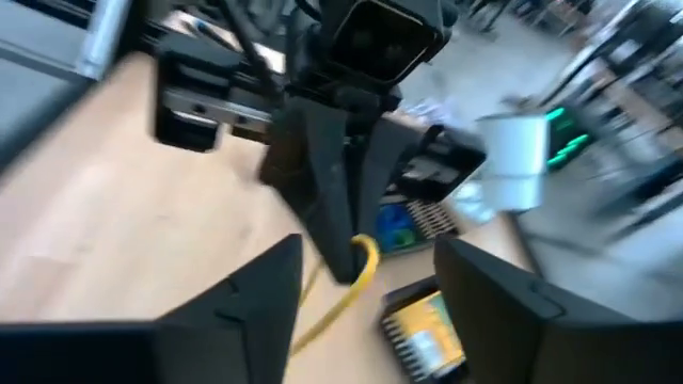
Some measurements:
Q: Please tell me the depth of the surface at (615,64) as seen from the camera. Answer in m. No need to be exact. Answer in a sentence.
A: The estimated depth of the surface at (615,64) from the camera is 3.3m.
Q: How do the surface at (391,225) and the surface at (630,86) compare, which is closer to the camera? Answer in a sentence.
A: Comparing how far the surface at (391,225) and the surface at (630,86) are from the camera, the nearer is the surface at (391,225).
Q: Say the depth of the surface at (456,162). Answer in m. No need to be exact. Answer in a sentence.
A: The surface at (456,162) has a depth from the camera of 0.2m.
Q: Measure how far the surface at (580,206) and the surface at (569,110) are from each other. Answer in m. No need to be exact. Answer in a sentence.
A: The surface at (569,110) lies at a distance from the surface at (580,206) of about 0.9m.
Q: Range to the surface at (569,110) in m? No need to be exact. Answer in a sentence.
A: The surface at (569,110) lies at roughly 3.2m from the camera.
